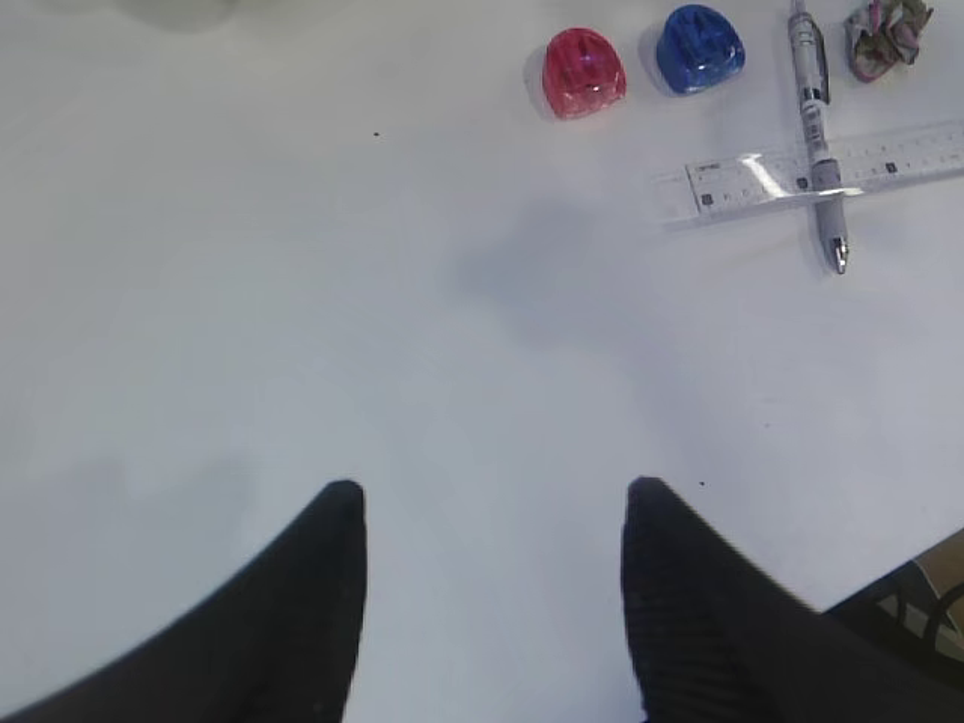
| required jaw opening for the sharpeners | 39 mm |
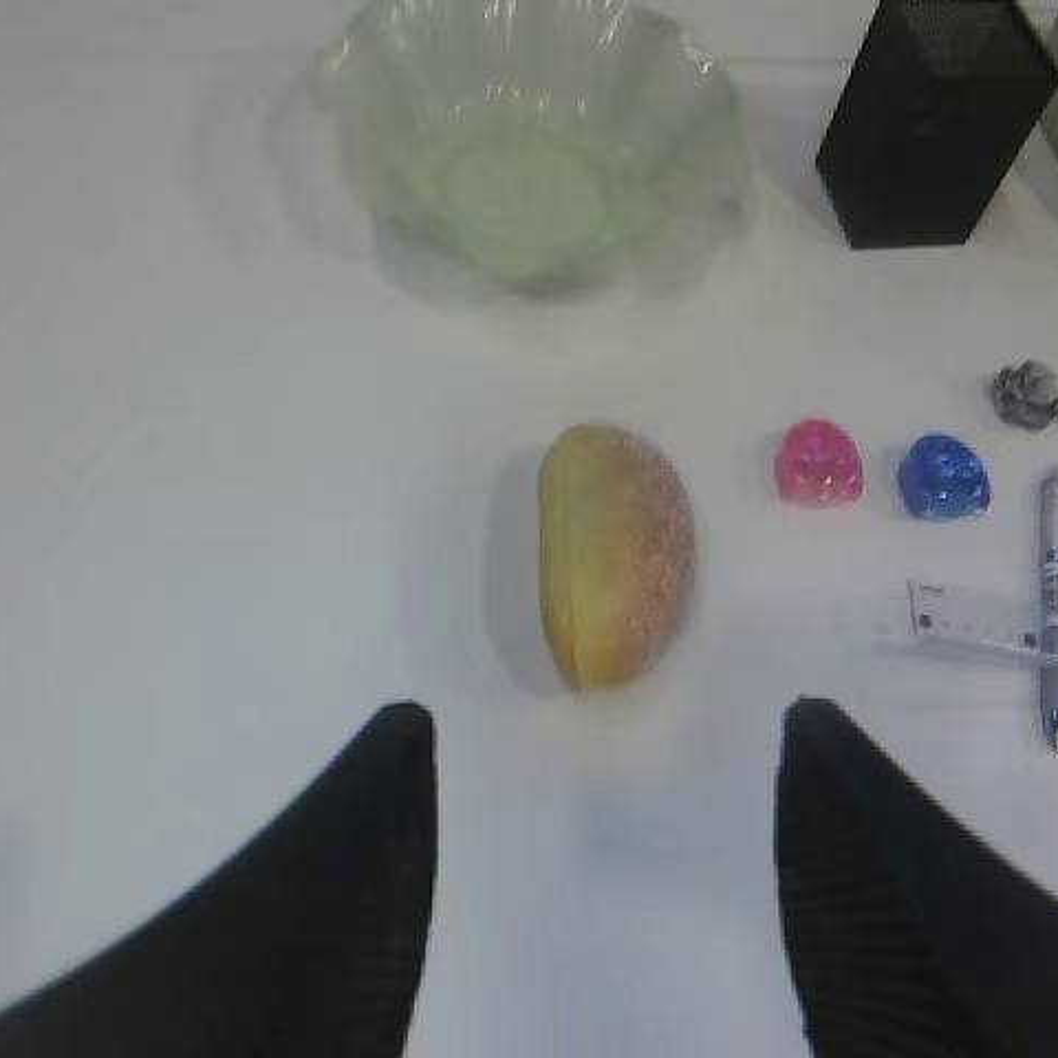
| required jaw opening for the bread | 59 mm |
